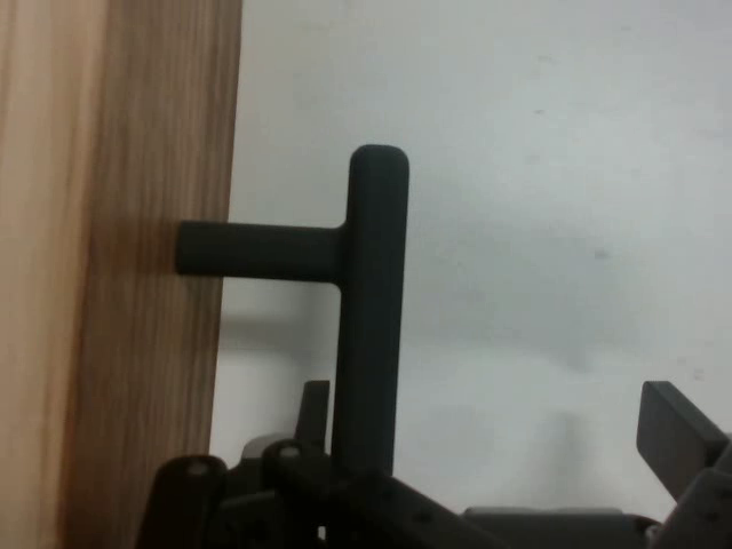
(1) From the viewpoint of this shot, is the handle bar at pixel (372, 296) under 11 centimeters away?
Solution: no
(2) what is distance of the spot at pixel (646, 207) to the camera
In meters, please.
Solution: From where the picture was taken, the spot at pixel (646, 207) is about 0.243 meters away.
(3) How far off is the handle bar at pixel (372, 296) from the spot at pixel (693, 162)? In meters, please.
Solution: Measured in 3D, the distance from the spot at pixel (693, 162) to the handle bar at pixel (372, 296) is 0.160 meters.
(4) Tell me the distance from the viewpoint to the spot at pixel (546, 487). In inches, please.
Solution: The distance between the lens and the spot at pixel (546, 487) is 9.2 inches.
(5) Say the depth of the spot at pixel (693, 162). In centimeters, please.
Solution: In this image, the depth of the spot at pixel (693, 162) is roughly 24.4 centimeters.
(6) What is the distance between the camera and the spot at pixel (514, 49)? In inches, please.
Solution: The distance from the camera to the spot at pixel (514, 49) is 9.8 inches.
